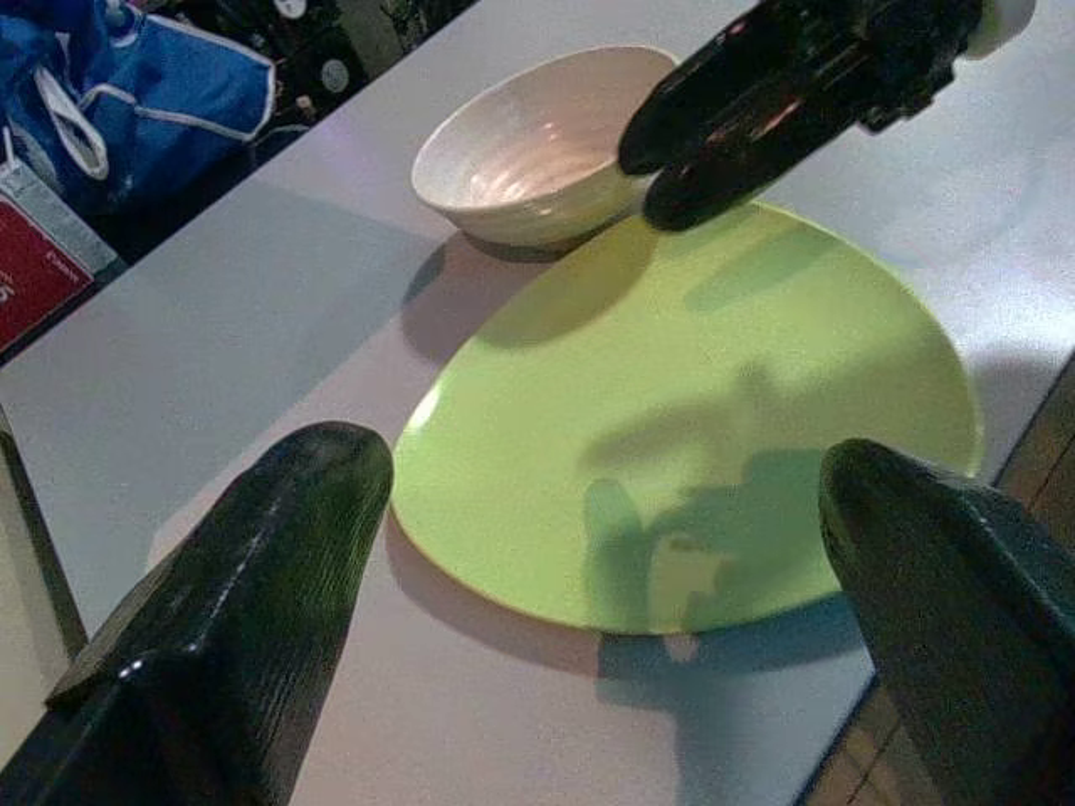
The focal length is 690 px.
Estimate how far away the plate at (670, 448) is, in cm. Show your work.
Actual span ≈ 20.5 cm
Endpoints: (494, 600), (884, 265)
Span in the image = sqrt((884 - 494)^2 + (600 - 265)^2) = 514 px
Distance = focal length * actual span / span in the image = 690 * 20.5 / 514 = 27.5 cm
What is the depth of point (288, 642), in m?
0.070
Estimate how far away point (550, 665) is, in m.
0.228
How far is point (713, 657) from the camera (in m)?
0.209
